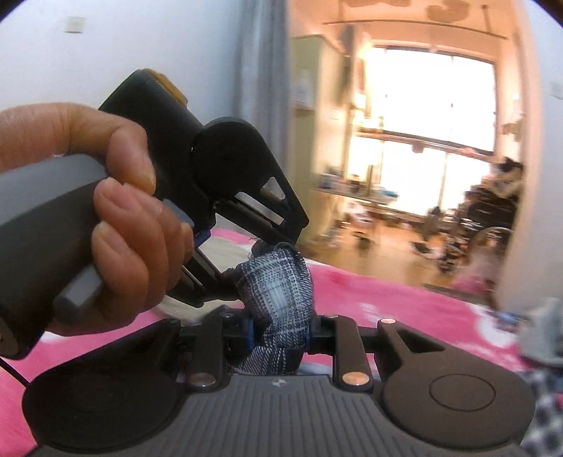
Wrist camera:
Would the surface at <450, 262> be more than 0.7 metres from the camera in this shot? Yes.
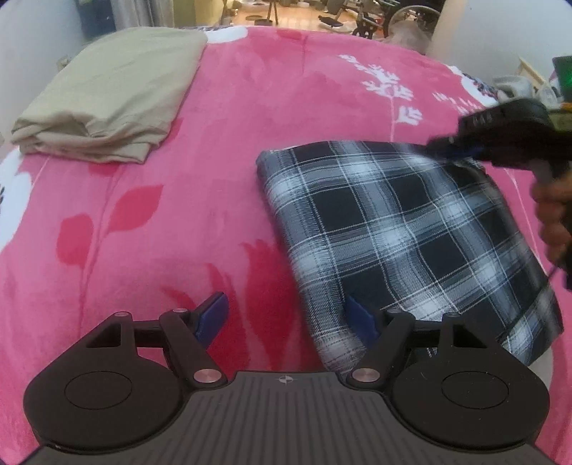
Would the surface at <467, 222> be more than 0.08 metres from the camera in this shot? Yes.
